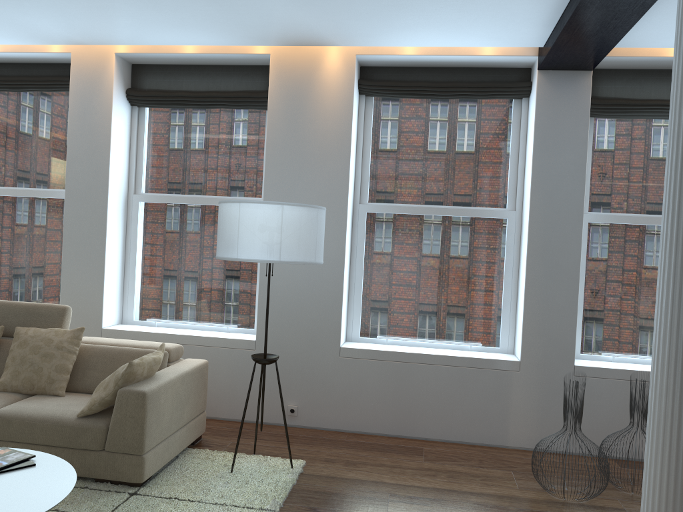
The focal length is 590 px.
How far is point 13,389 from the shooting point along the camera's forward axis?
393cm

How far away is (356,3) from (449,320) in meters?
2.58

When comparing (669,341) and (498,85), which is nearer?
(669,341)

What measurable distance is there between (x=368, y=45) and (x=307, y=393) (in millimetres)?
2751

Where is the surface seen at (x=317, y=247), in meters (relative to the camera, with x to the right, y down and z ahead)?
(-0.15, -0.06, 3.72)

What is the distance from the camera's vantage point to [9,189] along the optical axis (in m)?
5.48

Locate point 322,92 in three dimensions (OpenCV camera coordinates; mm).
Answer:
(-152, -1306, 4718)

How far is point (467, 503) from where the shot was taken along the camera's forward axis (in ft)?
11.5

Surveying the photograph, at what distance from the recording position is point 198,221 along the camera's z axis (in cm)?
523

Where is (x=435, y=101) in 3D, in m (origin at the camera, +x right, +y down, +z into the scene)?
(0.79, -1.30, 4.96)

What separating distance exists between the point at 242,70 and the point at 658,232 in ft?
12.1

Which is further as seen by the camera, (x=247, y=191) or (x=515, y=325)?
(x=247, y=191)

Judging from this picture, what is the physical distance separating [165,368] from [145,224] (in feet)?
5.71

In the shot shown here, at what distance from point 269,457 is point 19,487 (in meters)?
1.82

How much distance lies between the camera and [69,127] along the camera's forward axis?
16.5 ft

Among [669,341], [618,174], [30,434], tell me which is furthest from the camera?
[618,174]

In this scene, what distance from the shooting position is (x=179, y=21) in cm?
414

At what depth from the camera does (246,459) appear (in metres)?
3.97

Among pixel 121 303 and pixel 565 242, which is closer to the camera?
pixel 565 242

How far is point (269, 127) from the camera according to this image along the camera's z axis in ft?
15.7

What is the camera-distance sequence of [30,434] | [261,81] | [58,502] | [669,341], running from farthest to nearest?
[261,81], [30,434], [58,502], [669,341]

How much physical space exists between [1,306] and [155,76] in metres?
2.31

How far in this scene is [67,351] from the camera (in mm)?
4027
